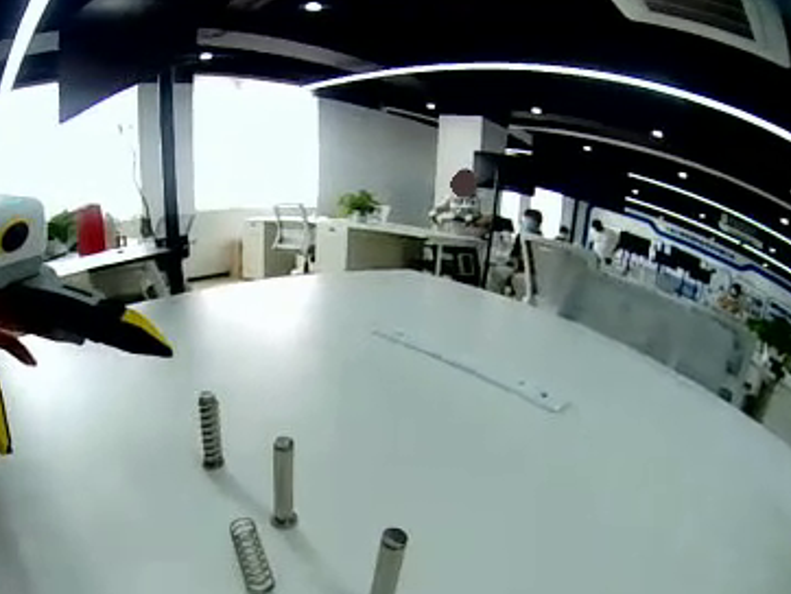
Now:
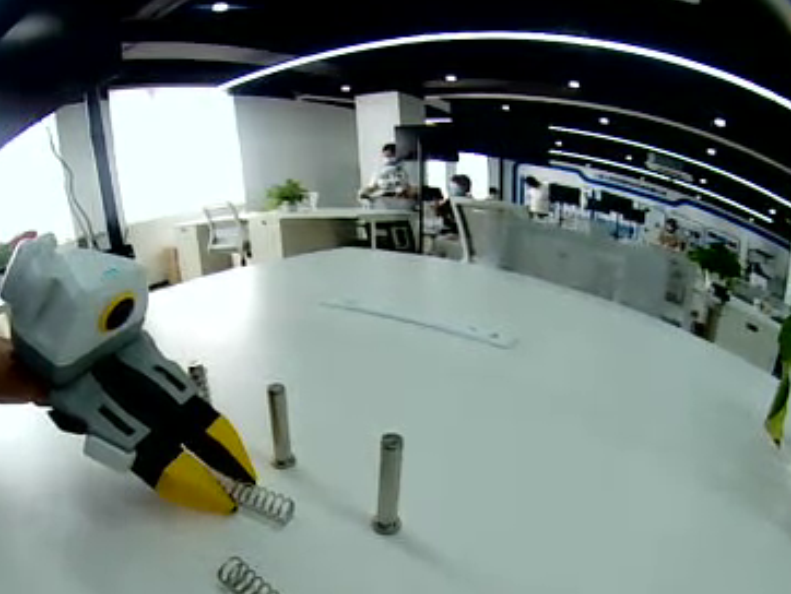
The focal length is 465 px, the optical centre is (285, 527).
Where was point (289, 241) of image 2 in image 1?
[355, 252]
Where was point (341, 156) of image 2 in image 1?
[419, 173]
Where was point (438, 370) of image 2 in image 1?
[476, 429]
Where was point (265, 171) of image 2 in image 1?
[341, 177]
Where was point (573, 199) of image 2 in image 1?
[642, 250]
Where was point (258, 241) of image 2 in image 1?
[324, 247]
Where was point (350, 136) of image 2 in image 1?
[430, 155]
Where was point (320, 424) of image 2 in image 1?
[334, 479]
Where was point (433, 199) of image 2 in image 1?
[504, 231]
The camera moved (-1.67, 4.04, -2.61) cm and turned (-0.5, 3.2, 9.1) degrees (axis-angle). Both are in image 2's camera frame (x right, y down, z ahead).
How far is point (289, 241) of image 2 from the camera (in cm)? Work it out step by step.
Same point in image 1: (355, 252)
Lens distortion: too large to triangulate
Depth by eye ≈ 332.7 cm
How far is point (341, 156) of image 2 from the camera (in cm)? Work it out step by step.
Same point in image 1: (419, 173)
Lens distortion: too large to triangulate
Depth by eye ≈ 443.4 cm
